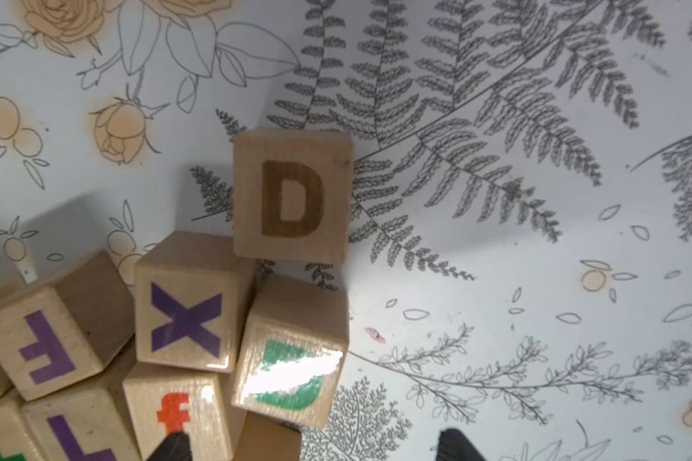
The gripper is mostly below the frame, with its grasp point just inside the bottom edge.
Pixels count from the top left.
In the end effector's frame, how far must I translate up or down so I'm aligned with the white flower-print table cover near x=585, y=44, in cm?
Go 7.9 centimetres up.
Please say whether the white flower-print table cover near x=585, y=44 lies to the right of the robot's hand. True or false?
true
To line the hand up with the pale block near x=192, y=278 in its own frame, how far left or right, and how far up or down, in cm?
It's 3.2 centimetres left and 2.6 centimetres up in the gripper's frame.
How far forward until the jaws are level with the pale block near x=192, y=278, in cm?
Estimated 2.9 centimetres.
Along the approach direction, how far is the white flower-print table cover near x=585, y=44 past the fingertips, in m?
Around 0.063 metres forward.
